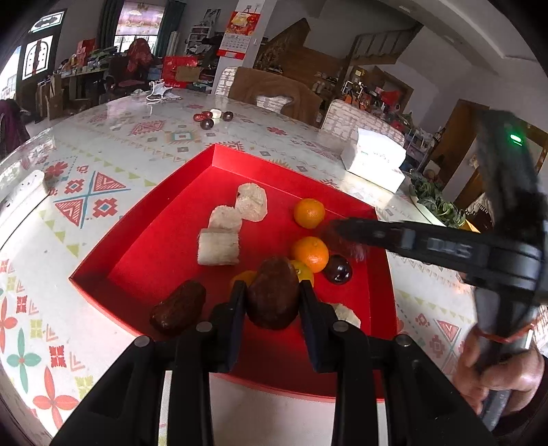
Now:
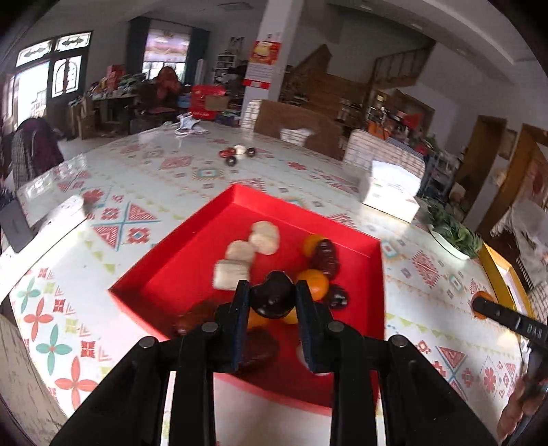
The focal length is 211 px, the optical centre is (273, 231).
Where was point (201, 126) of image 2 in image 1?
[173, 92]
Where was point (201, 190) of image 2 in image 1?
[176, 154]
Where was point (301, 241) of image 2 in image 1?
[292, 207]
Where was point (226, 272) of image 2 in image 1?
[210, 244]
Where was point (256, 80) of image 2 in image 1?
[231, 50]
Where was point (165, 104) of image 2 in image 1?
[135, 76]
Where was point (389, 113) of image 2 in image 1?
[366, 88]
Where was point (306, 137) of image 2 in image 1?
[283, 105]
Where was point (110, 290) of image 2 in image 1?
[71, 278]
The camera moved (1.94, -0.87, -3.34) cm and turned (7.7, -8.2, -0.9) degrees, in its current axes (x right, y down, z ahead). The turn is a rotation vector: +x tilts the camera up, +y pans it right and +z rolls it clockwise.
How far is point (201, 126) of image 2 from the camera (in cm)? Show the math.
Same point in image 1: (173, 92)
Lens distortion: too large to triangulate
Depth by eye ≈ 70.9 cm
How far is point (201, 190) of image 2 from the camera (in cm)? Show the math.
Same point in image 1: (176, 154)
Lens distortion: too large to triangulate
Depth by eye ≈ 33.9 cm
